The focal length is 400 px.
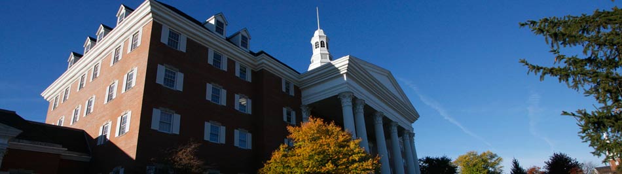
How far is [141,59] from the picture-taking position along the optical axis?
2630cm

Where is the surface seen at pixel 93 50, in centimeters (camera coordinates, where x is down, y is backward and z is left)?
(-307, -3303, 1807)

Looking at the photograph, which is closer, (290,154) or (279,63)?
(290,154)

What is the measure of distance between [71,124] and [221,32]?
1470cm

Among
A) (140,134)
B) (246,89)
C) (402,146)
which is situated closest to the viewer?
(140,134)

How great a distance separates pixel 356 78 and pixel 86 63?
23955 mm

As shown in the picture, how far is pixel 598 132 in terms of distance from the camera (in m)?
17.7

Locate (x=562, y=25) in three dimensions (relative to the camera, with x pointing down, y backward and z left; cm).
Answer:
(-310, -2014, -1274)

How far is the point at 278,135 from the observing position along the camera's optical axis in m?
33.8

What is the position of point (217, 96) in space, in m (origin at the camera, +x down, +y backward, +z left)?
(0.72, -30.23, 7.14)

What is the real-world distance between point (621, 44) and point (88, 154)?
3172 cm

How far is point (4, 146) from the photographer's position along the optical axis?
1994cm

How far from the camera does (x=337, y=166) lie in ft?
82.4

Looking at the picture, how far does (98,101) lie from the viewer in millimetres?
30000

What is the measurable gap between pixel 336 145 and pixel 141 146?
463 inches

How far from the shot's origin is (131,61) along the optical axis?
2748cm

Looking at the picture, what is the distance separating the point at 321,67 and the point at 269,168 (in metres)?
13.6

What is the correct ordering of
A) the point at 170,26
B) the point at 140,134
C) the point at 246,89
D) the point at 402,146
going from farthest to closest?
1. the point at 402,146
2. the point at 246,89
3. the point at 170,26
4. the point at 140,134

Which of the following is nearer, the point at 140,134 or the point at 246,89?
the point at 140,134

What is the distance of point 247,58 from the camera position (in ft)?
112

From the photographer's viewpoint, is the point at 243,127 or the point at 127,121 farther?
the point at 243,127

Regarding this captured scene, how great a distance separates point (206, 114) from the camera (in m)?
28.4

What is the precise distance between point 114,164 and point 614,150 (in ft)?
85.4
